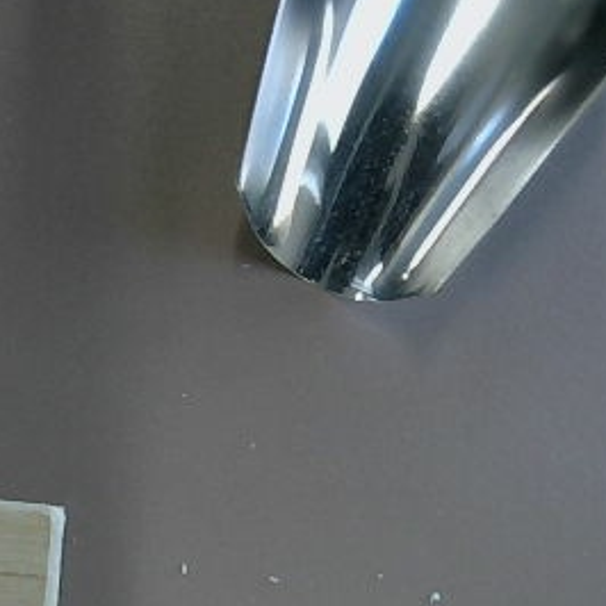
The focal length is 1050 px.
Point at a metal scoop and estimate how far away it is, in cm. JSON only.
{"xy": [443, 44], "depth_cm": 30.1}
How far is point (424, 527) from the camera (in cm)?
33.6
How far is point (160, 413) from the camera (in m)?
0.335
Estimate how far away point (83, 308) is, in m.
0.333
